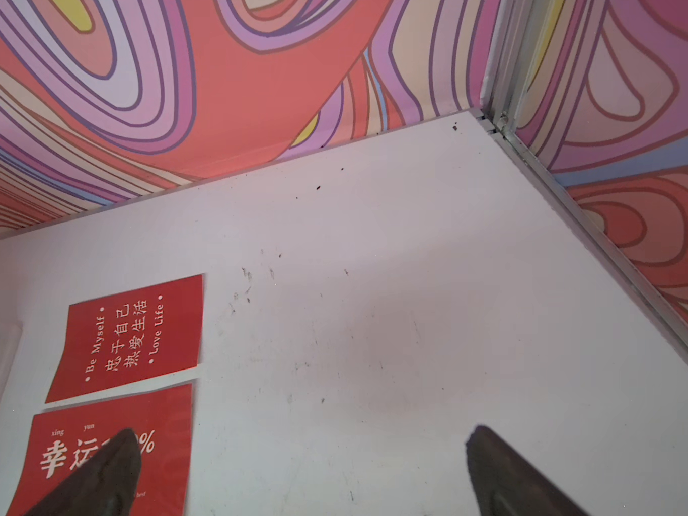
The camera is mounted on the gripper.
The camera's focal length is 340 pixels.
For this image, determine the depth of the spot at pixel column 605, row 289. 0.296 meters
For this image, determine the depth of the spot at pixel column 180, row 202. 0.416 meters
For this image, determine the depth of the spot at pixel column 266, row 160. 0.467 meters
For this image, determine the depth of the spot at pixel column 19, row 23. 0.300 meters
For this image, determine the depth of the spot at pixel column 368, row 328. 0.296 meters
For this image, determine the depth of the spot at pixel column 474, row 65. 0.442 meters
